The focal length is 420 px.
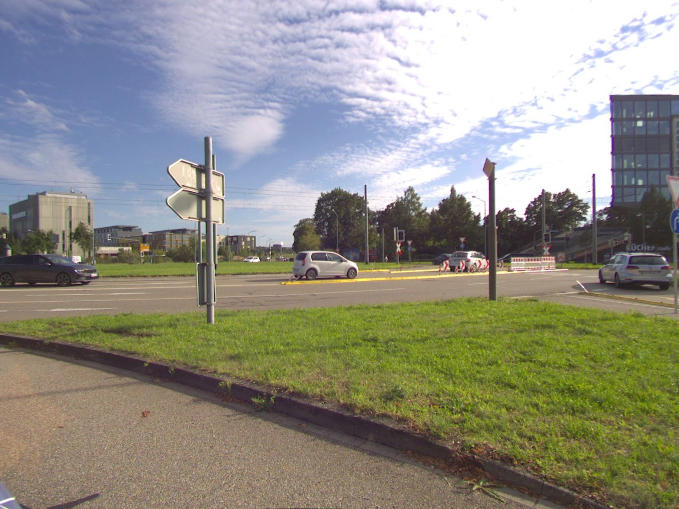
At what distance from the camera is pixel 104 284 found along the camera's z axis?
19997mm

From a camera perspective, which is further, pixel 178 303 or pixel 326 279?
pixel 326 279

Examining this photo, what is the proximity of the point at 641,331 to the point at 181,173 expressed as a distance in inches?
307

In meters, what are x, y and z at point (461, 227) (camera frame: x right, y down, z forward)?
(19.01, -4.13, 67.85)

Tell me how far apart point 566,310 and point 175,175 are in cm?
792

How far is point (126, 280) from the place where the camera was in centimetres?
2188

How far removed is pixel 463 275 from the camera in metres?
26.3

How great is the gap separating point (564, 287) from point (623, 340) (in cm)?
1289

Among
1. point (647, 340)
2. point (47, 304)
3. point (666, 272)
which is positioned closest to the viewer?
point (647, 340)

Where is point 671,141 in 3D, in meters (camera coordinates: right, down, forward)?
(58.51, -19.37, 79.40)

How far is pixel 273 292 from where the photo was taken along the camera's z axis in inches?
610

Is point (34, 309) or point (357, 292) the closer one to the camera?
point (34, 309)

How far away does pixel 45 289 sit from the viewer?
17214 mm

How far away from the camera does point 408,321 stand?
8.06 metres

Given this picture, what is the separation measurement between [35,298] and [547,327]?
15.3 m

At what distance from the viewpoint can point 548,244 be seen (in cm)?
4138

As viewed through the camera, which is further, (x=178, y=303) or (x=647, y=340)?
(x=178, y=303)

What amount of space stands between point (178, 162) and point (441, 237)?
6366 centimetres

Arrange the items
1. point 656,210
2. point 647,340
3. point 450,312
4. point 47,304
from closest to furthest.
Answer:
point 647,340
point 450,312
point 47,304
point 656,210

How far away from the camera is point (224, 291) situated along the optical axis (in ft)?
52.0

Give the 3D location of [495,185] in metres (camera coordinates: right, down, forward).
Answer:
(4.18, -1.82, 11.78)

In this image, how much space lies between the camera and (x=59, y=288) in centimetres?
1798

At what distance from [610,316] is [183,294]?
41.2 ft
